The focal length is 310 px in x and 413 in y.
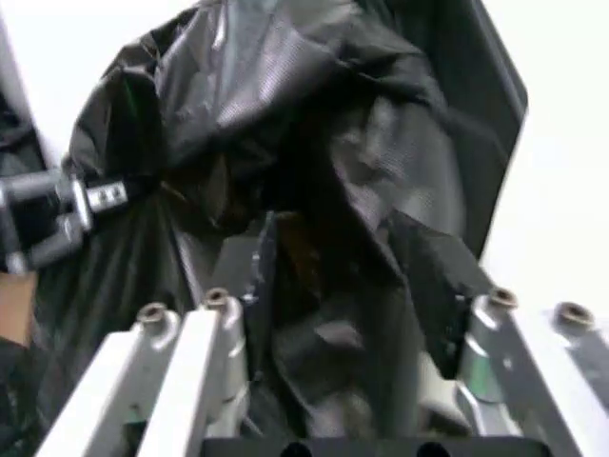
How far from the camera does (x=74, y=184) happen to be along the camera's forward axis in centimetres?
22.0

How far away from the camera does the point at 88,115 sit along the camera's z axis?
23.3 centimetres

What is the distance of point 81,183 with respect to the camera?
22.4cm

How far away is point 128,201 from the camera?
24.6 cm

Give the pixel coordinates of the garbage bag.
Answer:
(285, 143)

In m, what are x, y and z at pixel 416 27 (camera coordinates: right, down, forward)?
(0.130, -0.172, 0.344)

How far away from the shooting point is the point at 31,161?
27.17 inches

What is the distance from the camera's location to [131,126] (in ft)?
0.762

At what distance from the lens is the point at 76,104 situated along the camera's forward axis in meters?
0.613

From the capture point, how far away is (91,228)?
22.4 cm

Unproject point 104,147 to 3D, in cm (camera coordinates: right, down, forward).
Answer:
(-15.3, -4.9, 23.8)
